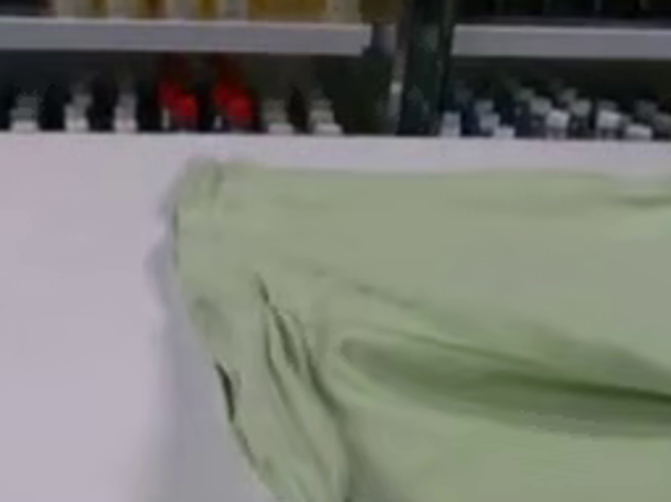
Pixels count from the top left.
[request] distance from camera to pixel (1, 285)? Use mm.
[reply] 354
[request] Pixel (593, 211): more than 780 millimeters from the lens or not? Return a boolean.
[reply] false
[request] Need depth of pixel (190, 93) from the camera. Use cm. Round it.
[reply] 128
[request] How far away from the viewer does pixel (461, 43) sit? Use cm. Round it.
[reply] 125
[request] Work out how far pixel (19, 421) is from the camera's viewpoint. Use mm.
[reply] 281
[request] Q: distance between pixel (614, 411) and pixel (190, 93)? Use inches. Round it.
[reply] 41
